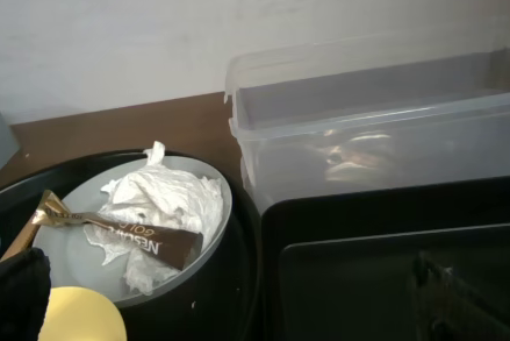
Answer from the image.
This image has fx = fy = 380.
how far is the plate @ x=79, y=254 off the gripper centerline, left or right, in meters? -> 0.137 left
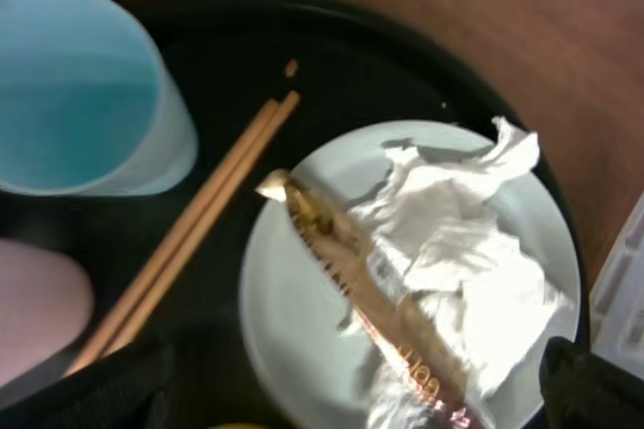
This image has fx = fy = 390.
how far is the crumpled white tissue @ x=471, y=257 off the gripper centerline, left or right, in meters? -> 0.056 right
